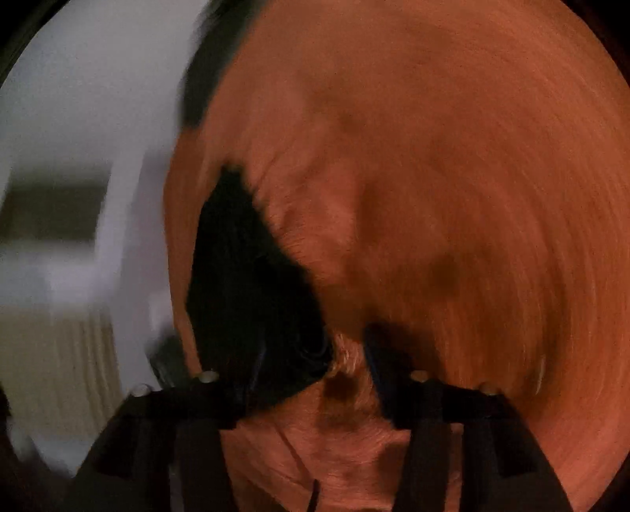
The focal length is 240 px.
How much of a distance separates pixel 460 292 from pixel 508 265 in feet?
0.097

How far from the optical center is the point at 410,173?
126 mm

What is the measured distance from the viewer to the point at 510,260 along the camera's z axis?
0.280 ft

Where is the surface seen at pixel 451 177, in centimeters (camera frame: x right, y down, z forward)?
(7.2, -4.7, 10.7)

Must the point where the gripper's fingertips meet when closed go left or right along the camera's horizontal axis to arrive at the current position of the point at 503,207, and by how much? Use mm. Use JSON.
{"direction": "right", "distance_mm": 87}

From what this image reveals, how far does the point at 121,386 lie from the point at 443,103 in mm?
1337

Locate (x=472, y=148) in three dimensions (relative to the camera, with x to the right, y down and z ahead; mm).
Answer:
(80, -61, 94)

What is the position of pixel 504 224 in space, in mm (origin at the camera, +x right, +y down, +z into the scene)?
(88, -20, 87)

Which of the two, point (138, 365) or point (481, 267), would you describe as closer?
point (481, 267)

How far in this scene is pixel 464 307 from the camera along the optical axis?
0.106 m

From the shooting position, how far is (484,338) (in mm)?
96

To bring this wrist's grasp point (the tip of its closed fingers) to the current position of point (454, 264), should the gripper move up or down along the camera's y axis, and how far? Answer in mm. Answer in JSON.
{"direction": "up", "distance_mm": 38}

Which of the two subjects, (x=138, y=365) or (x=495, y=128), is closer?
(x=495, y=128)

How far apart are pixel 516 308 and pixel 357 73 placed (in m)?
0.195

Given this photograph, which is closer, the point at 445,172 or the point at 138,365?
the point at 445,172

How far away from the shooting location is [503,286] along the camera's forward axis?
8.9cm

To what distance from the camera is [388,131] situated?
13.5 cm

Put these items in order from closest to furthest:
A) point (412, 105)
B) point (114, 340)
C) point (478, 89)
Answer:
1. point (478, 89)
2. point (412, 105)
3. point (114, 340)

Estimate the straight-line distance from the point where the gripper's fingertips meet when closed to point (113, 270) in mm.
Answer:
1251

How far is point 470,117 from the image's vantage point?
0.090 meters

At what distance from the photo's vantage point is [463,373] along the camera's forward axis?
103 millimetres

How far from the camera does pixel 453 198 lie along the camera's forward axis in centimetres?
10.7

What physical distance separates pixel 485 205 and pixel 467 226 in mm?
15

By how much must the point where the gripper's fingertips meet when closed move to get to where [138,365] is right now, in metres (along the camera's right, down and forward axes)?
(-0.824, 0.423, 0.715)

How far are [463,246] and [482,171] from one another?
4.0 cm

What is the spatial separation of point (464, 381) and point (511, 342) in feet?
0.111

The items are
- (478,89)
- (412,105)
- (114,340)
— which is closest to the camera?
(478,89)
